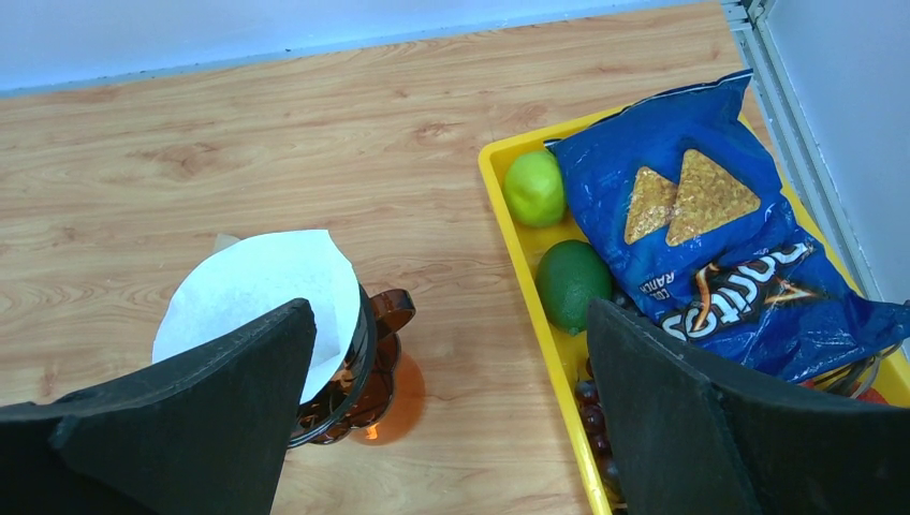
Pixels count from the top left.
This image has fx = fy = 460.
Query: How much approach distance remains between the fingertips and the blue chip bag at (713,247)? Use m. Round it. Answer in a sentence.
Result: Along the gripper's pointing direction, the blue chip bag at (713,247) lies ahead of the fingertips by 0.13 m.
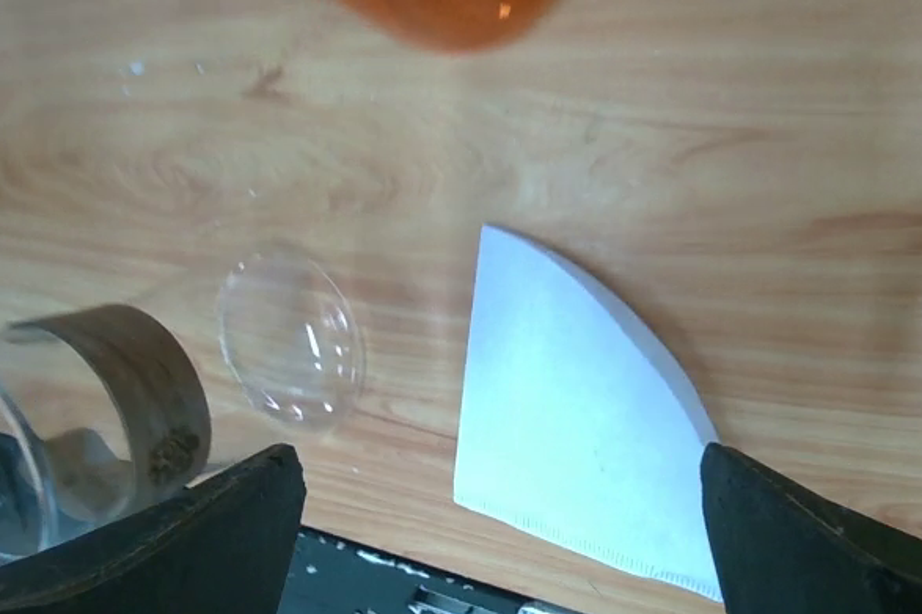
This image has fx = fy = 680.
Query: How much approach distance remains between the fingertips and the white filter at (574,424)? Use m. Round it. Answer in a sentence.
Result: Along the gripper's pointing direction, the white filter at (574,424) lies ahead of the fingertips by 0.06 m.
